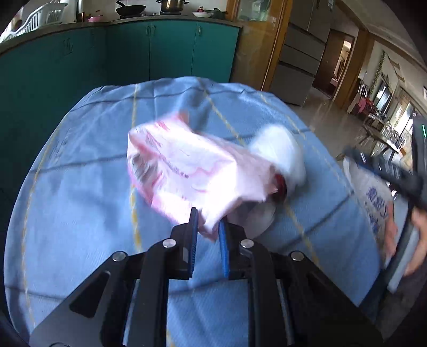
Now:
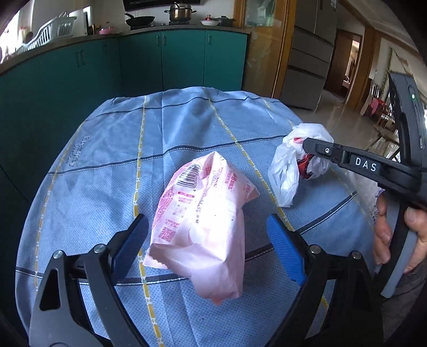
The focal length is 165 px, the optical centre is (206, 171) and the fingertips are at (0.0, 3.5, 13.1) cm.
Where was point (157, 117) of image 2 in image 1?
[149, 108]
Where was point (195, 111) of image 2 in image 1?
[191, 102]
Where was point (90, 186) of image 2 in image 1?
[77, 187]
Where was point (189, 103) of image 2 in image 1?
[184, 94]
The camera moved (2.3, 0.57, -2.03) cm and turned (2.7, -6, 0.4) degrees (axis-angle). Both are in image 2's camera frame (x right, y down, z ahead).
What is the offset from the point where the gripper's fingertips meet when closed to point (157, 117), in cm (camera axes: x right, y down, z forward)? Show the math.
In image 1: (149, 108)
Lens distortion: too large to triangulate
Depth ~ 30.1 cm
Right of the camera ~ -9.8 cm
Down from the camera ~ -10.7 cm
Offset = (right, down, depth) - fingertips = (-9.8, -10.7, 30.1) - (0.0, 3.5, 13.1) = (-9.8, -14.2, 17.0) cm
Between the fingers? no
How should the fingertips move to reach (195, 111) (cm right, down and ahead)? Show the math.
In image 1: (191, 102)
Lens distortion: small
With the camera's turn undone = (191, 102) rotated by (-2.7, 6, -0.4) degrees = (208, 111)
Parallax in x = 208 - 195 = 13 px
Pixels from centre = 208 - 206 = 2 px
Depth = (focal length * move right - pixels from centre * move ahead) / parallax = (165 * 2.3 - 2 * (-2.03)) / 13 = (379.5 - (-4.06)) / 13 = 383.56 / 13 = 29.5 cm
Right of the camera ~ -2.2 cm
Down from the camera ~ -11.4 cm
Offset = (right, down, depth) - fingertips = (-2.2, -11.4, 29.5) - (0.0, 3.5, 13.1) = (-2.2, -14.9, 16.4) cm
Between the fingers? no
